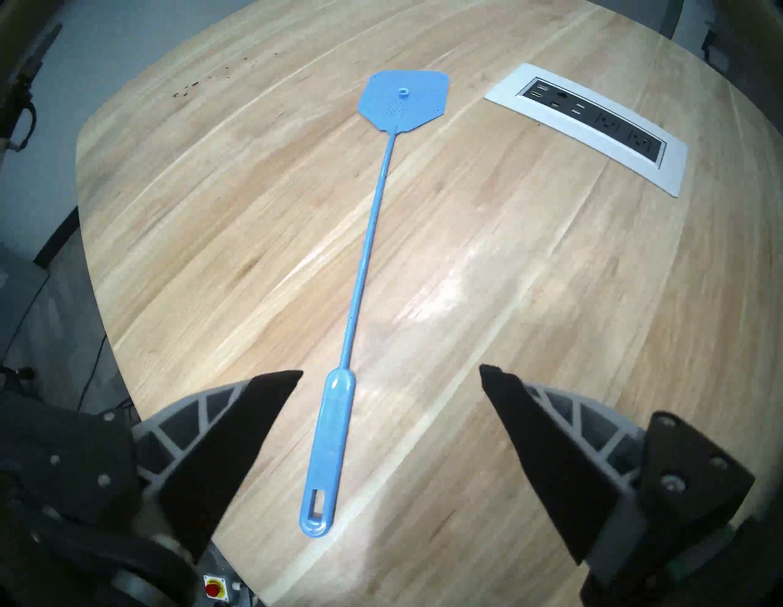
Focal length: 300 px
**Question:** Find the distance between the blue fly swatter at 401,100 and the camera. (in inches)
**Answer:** ~13.6 inches

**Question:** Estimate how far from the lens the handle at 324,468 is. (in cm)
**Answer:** ~19.4 centimetres

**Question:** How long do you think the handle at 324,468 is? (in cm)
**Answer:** ~11.7 centimetres

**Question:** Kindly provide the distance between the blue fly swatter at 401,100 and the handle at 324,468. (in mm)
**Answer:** ~393 millimetres

